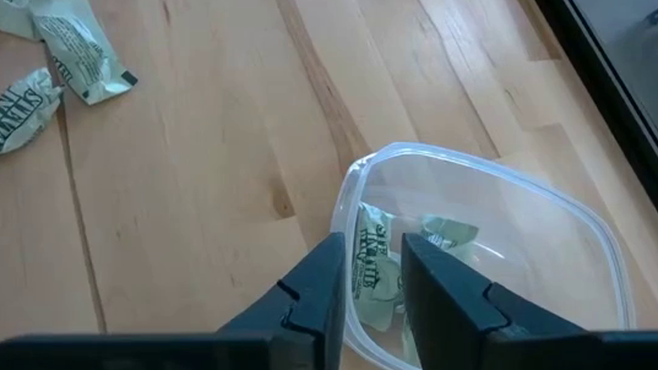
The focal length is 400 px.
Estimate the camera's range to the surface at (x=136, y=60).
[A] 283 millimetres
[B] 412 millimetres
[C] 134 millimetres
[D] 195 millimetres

D

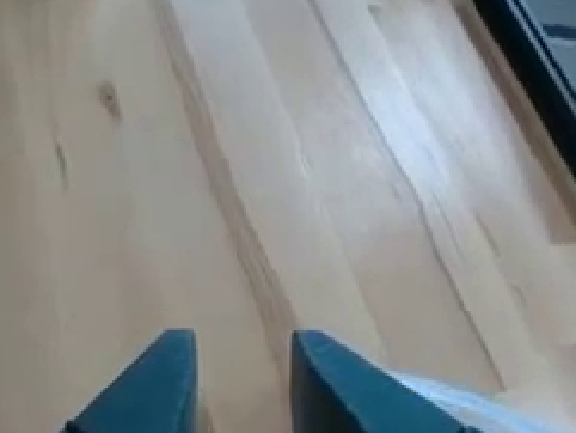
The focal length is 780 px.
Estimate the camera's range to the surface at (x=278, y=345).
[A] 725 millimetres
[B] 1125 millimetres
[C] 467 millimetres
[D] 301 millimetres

D

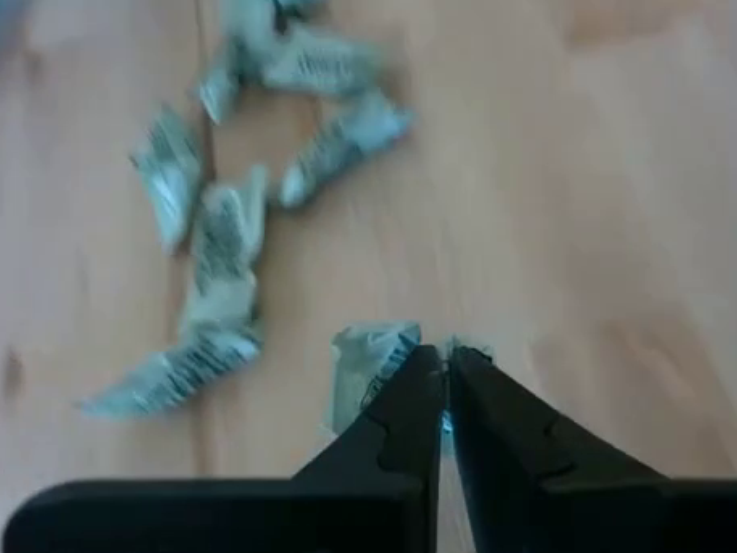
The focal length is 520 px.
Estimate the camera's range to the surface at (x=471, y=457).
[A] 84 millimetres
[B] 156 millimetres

A

